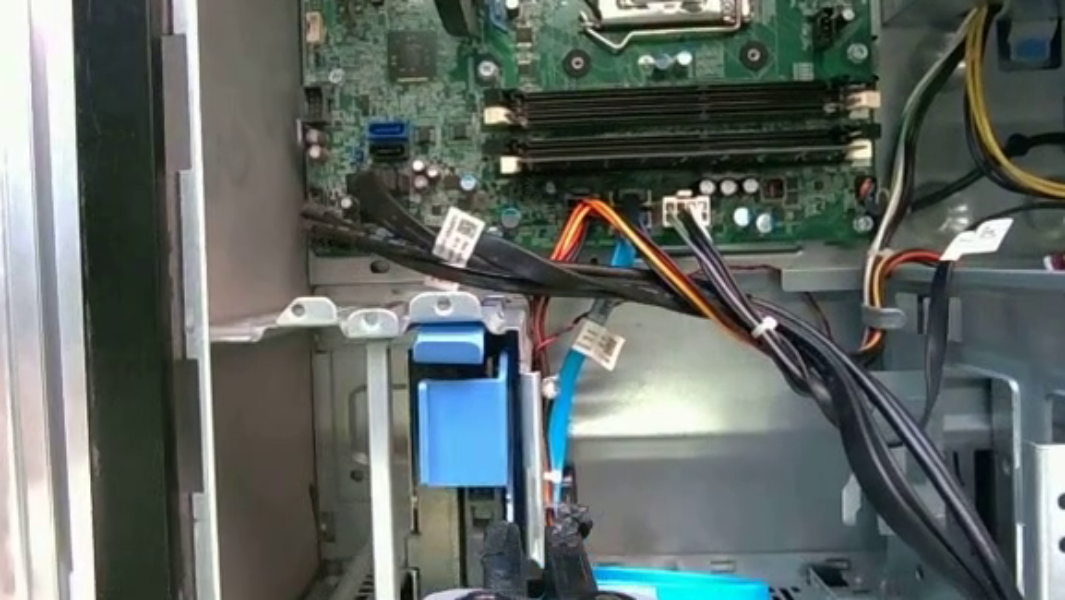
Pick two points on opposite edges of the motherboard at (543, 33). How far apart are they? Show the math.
Real size ≈ 24.2 cm
Edges: (305, 33), (872, 33)
Apparent size = 872 - 305 = 567 px
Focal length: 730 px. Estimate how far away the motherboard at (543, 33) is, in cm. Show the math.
Depth = focal length * real size / apparent size = 730 * 24.2 / 567 = 31.2 cm
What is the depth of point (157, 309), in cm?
16.5
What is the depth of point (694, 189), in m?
0.31
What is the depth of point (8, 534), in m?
0.35
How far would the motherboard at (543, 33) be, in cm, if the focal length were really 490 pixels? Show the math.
Depth = focal length * real size / apparent size = 490 * 24.2 / 567 = 20.9 cm
